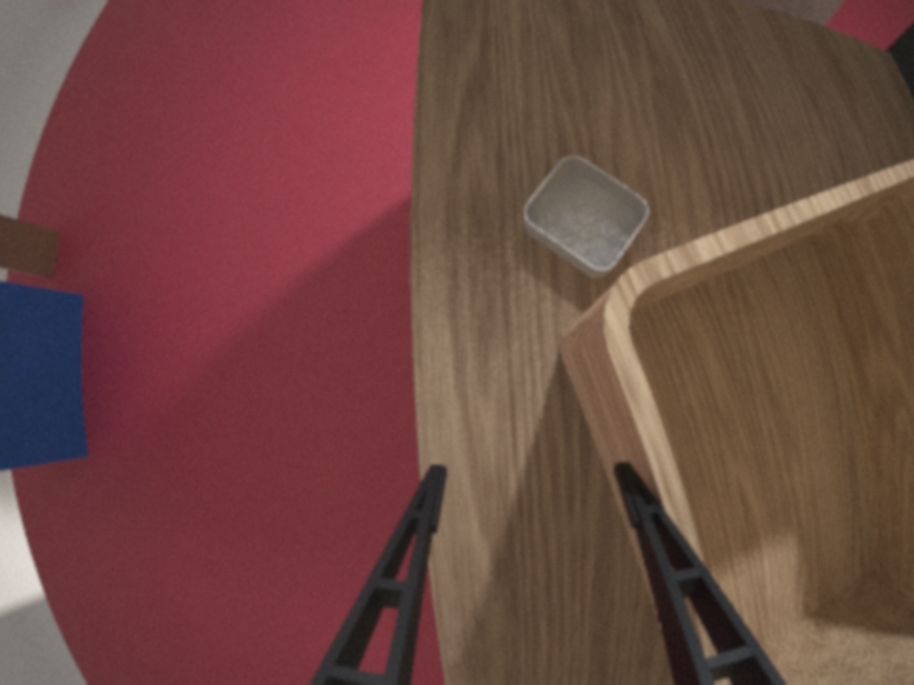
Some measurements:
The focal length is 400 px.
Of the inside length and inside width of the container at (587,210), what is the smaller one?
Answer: 72 millimeters.
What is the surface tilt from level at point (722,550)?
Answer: 0 degrees.
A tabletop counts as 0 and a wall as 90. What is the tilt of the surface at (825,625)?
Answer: 90 degrees.
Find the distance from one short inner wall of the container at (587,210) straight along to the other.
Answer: 81 millimeters.
